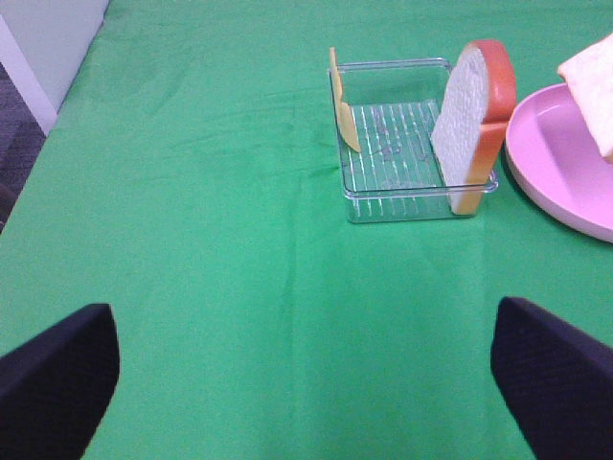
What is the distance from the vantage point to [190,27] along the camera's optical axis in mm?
674

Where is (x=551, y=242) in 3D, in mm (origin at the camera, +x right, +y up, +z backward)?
(219, -30, -425)

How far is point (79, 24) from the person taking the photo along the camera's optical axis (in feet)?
2.044

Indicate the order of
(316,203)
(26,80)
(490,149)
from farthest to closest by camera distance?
(26,80)
(316,203)
(490,149)

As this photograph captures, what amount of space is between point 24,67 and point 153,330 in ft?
1.096

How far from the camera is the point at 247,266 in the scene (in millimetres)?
419

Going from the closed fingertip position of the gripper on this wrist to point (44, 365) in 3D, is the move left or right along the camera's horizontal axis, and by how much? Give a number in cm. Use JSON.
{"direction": "left", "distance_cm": 4.8}

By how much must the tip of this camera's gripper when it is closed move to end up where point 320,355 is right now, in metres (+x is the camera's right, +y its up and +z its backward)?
(0.012, -0.081, -0.246)

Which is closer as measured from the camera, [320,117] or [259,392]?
[259,392]

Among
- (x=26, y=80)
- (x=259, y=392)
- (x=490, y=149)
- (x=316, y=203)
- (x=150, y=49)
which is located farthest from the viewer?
(x=150, y=49)

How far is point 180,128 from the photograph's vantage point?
21.22 inches

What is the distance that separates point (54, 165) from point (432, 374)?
42.8 cm

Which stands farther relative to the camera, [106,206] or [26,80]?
[26,80]

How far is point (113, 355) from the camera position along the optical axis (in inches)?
4.65

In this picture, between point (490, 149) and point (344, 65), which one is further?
point (344, 65)

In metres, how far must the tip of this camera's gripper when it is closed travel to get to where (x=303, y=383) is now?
0.253

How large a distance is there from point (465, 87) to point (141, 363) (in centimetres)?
34.3

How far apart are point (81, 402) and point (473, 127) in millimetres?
351

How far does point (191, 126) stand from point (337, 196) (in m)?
0.196

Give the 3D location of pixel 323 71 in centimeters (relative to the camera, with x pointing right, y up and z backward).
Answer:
(2.3, 17.4, -59.9)

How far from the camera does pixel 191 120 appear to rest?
548mm

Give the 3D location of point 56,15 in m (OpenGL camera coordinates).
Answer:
(-0.297, 0.230, -0.569)

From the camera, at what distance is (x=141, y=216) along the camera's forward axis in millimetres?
460

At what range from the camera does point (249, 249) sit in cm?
43.1

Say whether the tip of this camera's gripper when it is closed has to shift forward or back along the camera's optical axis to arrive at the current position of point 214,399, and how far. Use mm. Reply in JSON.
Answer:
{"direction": "forward", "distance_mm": 228}

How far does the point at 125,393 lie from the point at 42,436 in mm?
294

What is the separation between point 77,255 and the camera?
1.423ft
